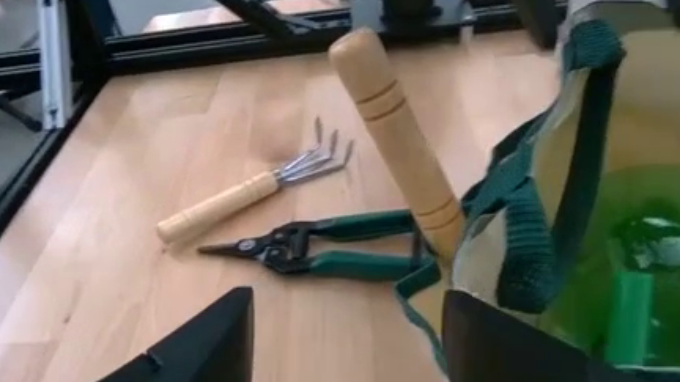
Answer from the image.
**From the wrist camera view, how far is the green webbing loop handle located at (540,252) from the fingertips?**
44 mm

